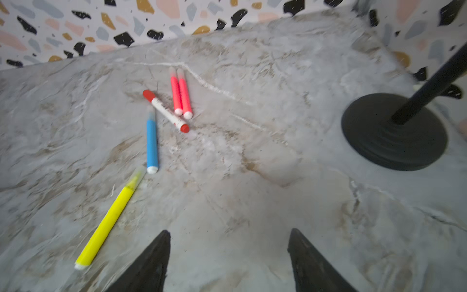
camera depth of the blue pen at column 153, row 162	25.4 cm.
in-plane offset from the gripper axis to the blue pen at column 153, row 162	Left: 12.1 cm / down: 4.8 cm.
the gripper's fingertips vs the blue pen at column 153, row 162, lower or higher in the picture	Lower.
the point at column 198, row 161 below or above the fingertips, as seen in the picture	Above.
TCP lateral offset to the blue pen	Left: 12.1 cm.
